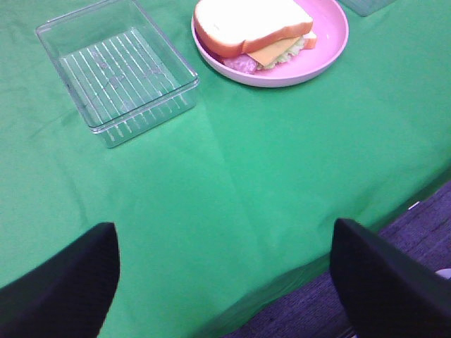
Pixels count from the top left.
(1) by how far is the bread at (234, 27) above or below the gripper axis in the wrist cam image
Tell me briefly.
Solution: Offset is 6.5 centimeters up.
(2) fingertips to the bread at (234, 27), forward component along the tool axis only? Tell me briefly.
Solution: Around 35.7 centimeters forward.
(3) How far sideways must you move the gripper to be aligned with the plate at (331, 27)? Tell me briefly.
Solution: From here, 15.6 centimeters to the right.
(4) Compute the lateral displacement of the bread at (234, 27) from the center of the fingertips. Tell me briefly.
Solution: Best guess: 1.8 centimeters to the right.
(5) If the gripper moves 70 centimeters in the direction it points, is it still short of the plate at (331, 27), or not?
Solution: no
